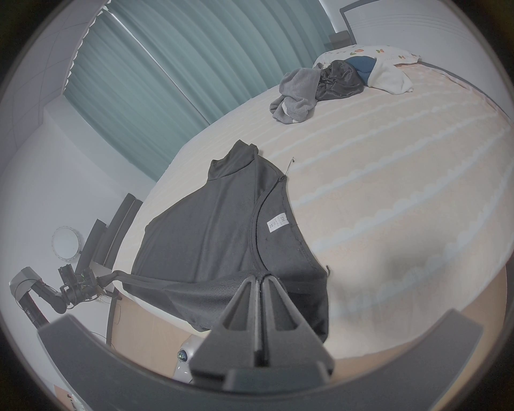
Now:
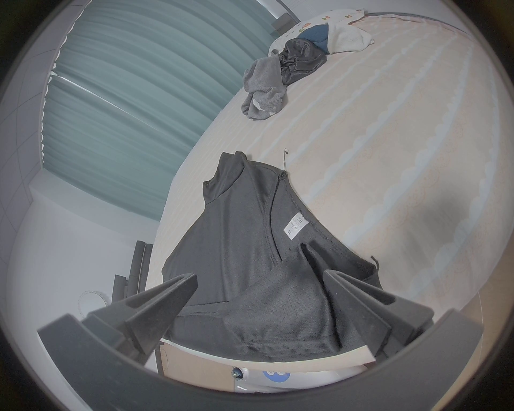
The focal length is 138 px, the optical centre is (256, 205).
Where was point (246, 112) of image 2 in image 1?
[272, 111]
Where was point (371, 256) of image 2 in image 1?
[326, 265]
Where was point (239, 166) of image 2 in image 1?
[249, 157]
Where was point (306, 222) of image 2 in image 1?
[287, 222]
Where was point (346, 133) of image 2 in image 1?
[348, 163]
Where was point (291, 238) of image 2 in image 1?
[270, 230]
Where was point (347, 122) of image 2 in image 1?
[353, 153]
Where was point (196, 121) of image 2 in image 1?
[224, 100]
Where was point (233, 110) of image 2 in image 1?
[261, 103]
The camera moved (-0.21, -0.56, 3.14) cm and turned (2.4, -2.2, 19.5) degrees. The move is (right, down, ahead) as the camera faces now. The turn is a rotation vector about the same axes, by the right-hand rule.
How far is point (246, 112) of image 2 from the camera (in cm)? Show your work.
Same point in image 1: (272, 111)
Lens distortion: too large to triangulate
Depth ≈ 44.3 cm
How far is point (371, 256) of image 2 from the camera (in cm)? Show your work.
Same point in image 1: (326, 265)
Lens distortion: too large to triangulate
Depth ≈ 10.3 cm
